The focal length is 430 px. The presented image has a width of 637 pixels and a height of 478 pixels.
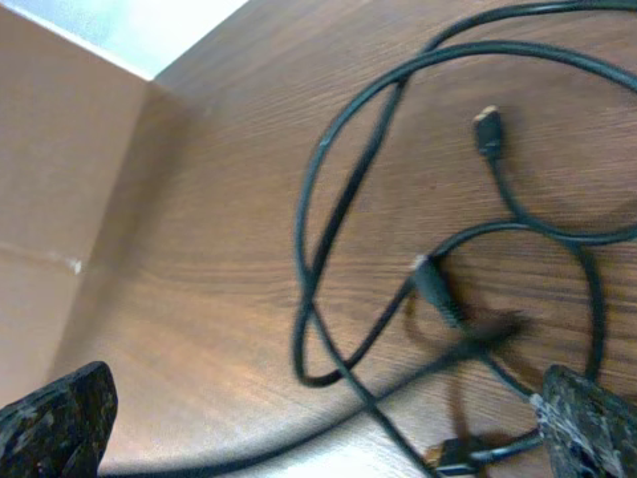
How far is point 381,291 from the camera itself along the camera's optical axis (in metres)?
0.27

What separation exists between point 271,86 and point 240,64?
121mm

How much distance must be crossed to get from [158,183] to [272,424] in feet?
1.54

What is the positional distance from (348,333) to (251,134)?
282 millimetres

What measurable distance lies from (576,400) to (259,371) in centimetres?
28.1

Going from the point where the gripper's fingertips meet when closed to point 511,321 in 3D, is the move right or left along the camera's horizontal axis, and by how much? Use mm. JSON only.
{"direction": "right", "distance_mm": 90}

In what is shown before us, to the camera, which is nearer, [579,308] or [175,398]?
[579,308]

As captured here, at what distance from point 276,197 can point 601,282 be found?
0.27 metres

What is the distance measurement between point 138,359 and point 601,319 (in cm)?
48.9

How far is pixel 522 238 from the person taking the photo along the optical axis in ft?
0.69

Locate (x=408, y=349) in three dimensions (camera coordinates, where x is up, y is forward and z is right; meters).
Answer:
(-0.062, 0.241, 0.050)

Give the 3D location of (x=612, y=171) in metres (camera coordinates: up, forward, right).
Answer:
(0.030, 0.189, 0.132)

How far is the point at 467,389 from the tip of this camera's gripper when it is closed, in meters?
0.14

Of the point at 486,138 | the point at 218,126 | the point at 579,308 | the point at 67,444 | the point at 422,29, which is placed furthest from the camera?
the point at 218,126

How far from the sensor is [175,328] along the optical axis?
46.9 centimetres

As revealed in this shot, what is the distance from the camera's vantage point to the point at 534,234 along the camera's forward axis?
0.680 ft

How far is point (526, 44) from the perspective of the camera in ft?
0.78

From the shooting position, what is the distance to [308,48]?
44.1 cm

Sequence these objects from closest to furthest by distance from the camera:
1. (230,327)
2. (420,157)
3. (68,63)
1. (420,157)
2. (230,327)
3. (68,63)

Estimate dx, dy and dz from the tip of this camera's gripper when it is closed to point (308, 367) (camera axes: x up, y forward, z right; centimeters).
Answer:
(-5.4, 20.3, -0.8)

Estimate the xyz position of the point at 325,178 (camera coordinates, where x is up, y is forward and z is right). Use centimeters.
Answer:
(4.9, 34.8, 0.6)

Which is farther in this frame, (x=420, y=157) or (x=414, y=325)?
(x=420, y=157)

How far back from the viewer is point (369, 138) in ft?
1.05

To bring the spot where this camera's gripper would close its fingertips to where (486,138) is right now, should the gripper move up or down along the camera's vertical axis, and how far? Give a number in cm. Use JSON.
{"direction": "up", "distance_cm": 9.0}

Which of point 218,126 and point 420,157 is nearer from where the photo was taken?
point 420,157

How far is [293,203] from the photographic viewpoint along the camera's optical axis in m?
0.37

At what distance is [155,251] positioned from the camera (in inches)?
23.05
